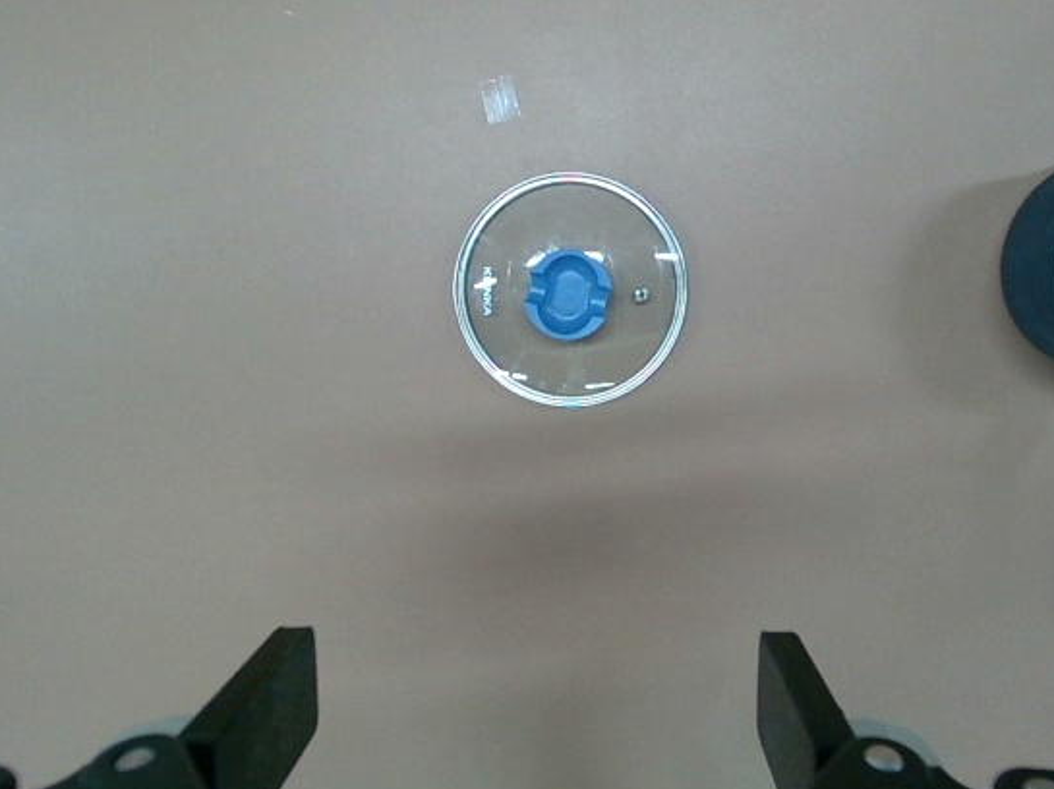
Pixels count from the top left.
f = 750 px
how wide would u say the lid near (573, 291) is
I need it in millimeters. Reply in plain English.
The lid near (573, 291) is approximately 169mm in width.

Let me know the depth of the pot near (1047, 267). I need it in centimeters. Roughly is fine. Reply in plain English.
The pot near (1047, 267) lies at roughly 48cm from the camera.

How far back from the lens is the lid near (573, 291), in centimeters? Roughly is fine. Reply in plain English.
The lid near (573, 291) has a depth from the camera of 51cm.

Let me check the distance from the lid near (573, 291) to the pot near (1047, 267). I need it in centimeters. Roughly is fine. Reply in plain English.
A straight line from the lid near (573, 291) to the pot near (1047, 267) would be 31cm long.

